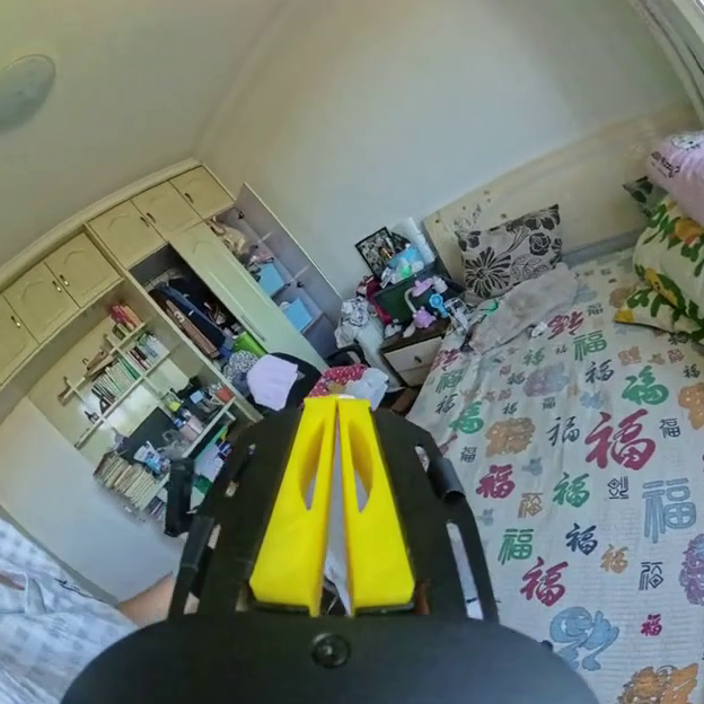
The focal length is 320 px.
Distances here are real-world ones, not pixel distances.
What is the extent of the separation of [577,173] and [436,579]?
2017 millimetres

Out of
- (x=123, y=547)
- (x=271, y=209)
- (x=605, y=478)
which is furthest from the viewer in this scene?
(x=271, y=209)

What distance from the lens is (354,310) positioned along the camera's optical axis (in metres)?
2.233

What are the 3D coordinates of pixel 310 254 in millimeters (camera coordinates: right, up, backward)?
(-342, 835, -2650)

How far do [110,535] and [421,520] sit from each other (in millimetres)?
2682

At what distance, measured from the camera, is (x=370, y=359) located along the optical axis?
88.62 inches

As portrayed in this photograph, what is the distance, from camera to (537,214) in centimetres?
145.4

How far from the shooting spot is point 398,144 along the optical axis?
5.968ft

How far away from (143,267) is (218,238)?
0.652 meters

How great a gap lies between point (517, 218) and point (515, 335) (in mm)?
780

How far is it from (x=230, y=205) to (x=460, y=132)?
1961 mm

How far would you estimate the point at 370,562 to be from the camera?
58 millimetres

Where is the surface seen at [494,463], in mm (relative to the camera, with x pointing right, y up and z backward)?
(442, -325, -874)

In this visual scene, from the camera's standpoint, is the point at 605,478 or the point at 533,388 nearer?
the point at 605,478

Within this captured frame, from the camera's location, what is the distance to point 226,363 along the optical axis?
238.1 centimetres

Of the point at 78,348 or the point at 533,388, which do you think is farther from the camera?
the point at 78,348

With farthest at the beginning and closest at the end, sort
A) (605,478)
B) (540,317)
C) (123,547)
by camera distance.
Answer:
(123,547), (540,317), (605,478)

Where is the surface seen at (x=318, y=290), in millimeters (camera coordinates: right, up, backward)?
(-296, 557, -2843)

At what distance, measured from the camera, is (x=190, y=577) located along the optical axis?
5.3cm

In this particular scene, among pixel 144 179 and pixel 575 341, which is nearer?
pixel 575 341

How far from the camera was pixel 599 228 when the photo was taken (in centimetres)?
140.3

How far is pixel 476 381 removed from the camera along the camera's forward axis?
1.282 metres

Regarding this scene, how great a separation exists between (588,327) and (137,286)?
2635 millimetres
